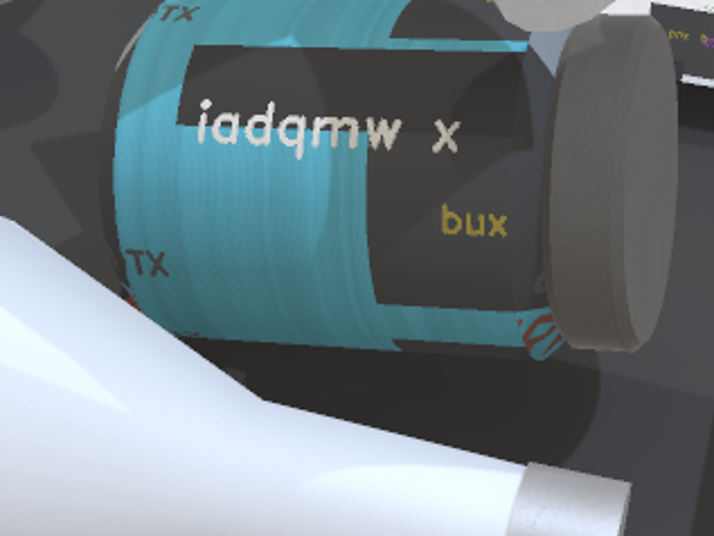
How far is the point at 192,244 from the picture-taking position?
386mm

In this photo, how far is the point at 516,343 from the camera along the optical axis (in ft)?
1.257

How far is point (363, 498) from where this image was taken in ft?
1.074

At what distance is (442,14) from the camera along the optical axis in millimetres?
384

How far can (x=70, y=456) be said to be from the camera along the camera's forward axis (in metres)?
0.325

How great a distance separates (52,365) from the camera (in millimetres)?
328

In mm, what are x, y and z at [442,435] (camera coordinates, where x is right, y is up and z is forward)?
(18, -35, 420)

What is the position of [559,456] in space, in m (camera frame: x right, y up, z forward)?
(0.042, -0.039, 0.416)

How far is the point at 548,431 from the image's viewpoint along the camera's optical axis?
423 mm

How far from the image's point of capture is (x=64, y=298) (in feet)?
1.111
